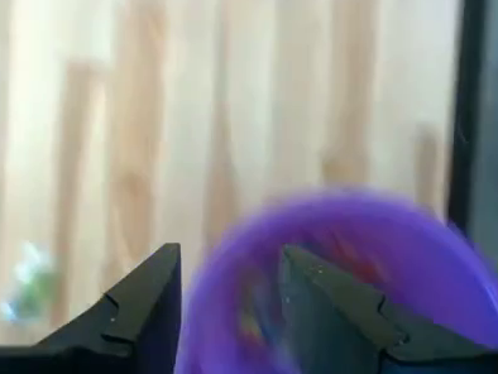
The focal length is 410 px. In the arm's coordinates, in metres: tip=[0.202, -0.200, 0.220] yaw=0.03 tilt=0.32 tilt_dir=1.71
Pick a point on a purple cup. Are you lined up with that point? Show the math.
Purple cup: at (448, 281)
Going straight down, the gripper lands at: (218, 205)
Error right in the picture: about 0.119 m
Error up in the picture: about -0.033 m
Picture right, in the arm's axes = (cos(yaw), sin(yaw)) = (cos(0.03), sin(0.03)) = (1.000, 0.030)
Picture up, in the arm's axes = (-sin(yaw), cos(yaw)) = (-0.030, 1.000)
Move = error right * picture right + error up * picture up = 0.119 * (1.000, 0.030) + (-0.033) * (-0.030, 1.000) = (0.120, -0.029) m
New position = tip + move = (0.202, -0.200) + (0.120, -0.029) = (0.322, -0.229) m
Distance to move = sqrt(0.120^2 + (-0.029)^2) = 0.123 m
Lined up (within 0.02 m)? 0.123 >= 0.02, so no
